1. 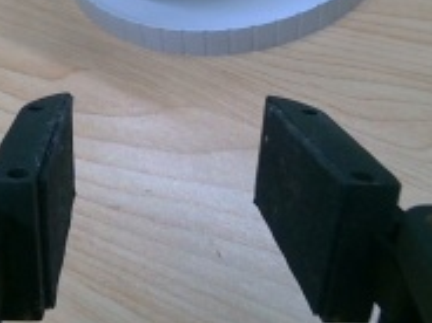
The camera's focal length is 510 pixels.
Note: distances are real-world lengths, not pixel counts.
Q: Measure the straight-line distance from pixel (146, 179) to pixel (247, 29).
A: 3 inches
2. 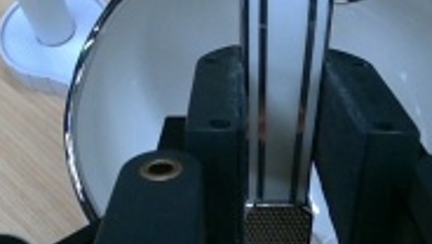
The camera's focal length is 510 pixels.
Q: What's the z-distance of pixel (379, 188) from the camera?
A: 3 inches
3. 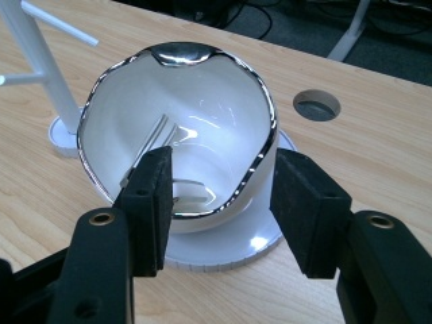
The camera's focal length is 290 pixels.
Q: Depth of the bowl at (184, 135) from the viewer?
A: 10 inches
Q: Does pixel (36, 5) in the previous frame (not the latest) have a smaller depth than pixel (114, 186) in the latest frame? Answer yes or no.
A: No
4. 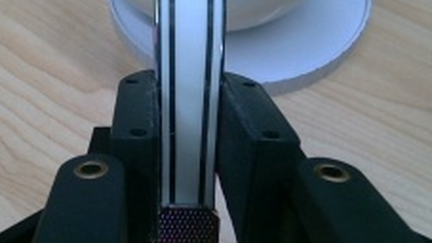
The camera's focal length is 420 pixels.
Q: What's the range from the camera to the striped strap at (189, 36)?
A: 4 inches
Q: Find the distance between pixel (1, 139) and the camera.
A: 9 inches
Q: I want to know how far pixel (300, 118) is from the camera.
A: 9 inches
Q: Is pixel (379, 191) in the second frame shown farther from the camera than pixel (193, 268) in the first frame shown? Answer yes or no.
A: No
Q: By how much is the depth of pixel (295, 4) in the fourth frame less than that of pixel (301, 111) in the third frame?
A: 5 inches
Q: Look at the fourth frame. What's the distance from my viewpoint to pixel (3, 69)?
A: 9 inches
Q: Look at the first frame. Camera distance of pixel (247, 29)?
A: 9 inches
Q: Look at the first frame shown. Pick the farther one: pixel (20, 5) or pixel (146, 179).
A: Pixel (20, 5)
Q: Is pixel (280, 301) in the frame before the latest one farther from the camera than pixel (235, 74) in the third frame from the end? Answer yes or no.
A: Yes
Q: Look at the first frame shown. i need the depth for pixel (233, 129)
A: 8 inches
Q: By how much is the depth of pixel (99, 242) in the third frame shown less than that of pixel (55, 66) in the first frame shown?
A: 7 inches
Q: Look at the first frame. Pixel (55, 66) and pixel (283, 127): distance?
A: 7 inches
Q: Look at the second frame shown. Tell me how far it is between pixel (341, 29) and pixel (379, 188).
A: 5 inches
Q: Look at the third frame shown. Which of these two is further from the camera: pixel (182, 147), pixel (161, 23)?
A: Pixel (161, 23)
